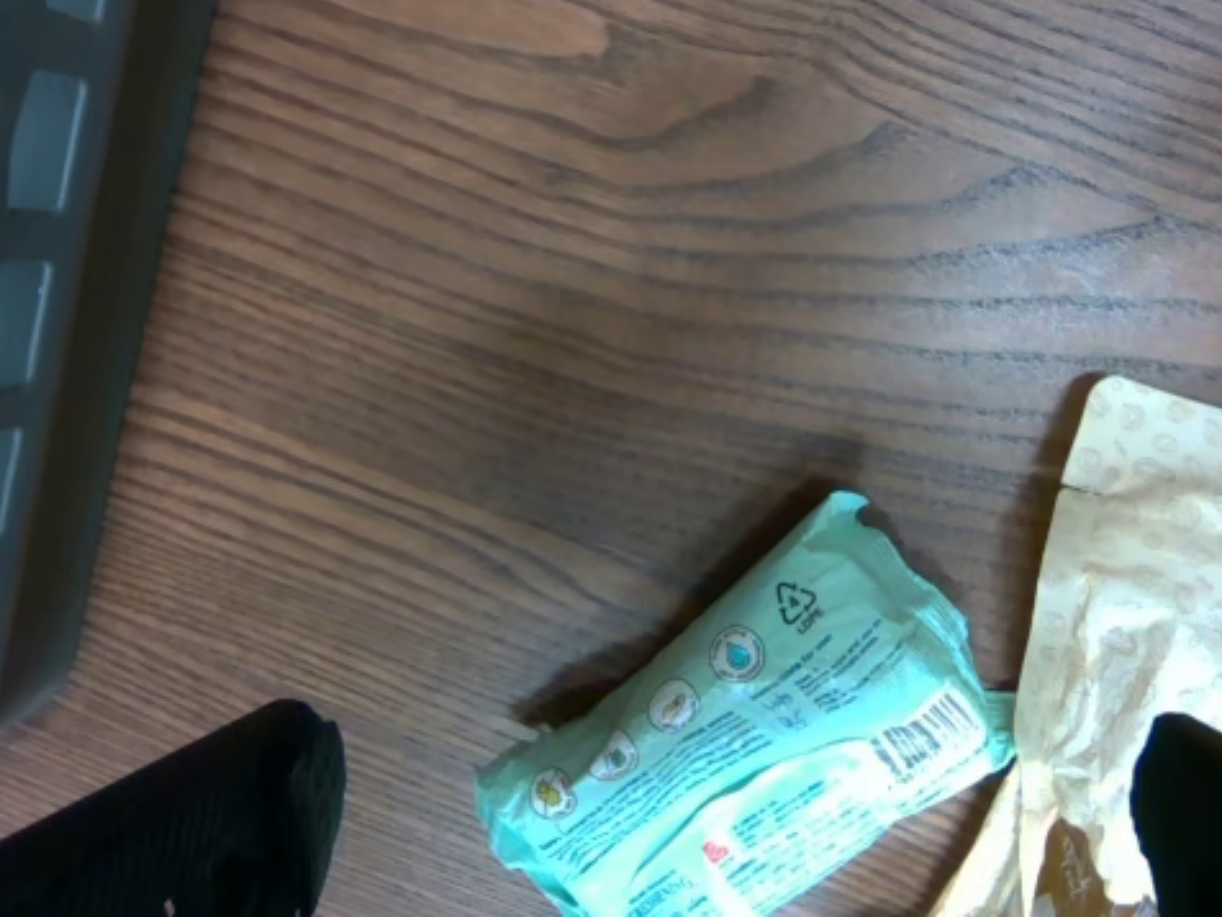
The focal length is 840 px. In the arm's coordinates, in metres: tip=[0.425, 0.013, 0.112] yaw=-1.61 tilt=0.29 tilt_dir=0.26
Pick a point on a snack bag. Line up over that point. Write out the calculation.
Snack bag: pixel (807, 720)
Spot straight below the gripper: (764, 508)
Gap right in the picture ~ 0.012 m
Gap up in the picture ~ -0.044 m
Picture right, in the arm's axes = (cos(yaw), sin(yaw)) = (cos(-1.61), sin(-1.61)) = (-0.039, -0.999)
Picture up, in the arm's axes = (-sin(yaw), cos(yaw)) = (0.999, -0.039)
Move = gap right * picture right + gap up * picture up = 0.012 * (-0.039, -0.999) + (-0.044) * (0.999, -0.039) = (-0.044, -0.010) m
Goal = tip + move = (0.425, 0.013) + (-0.044, -0.010) = (0.381, 0.003) m
Length of the move = sqrt((-0.044)**2 + (-0.010)**2) = 0.045 m
Already lined up (within 0.02 m)? 0.045 >= 0.02, so no
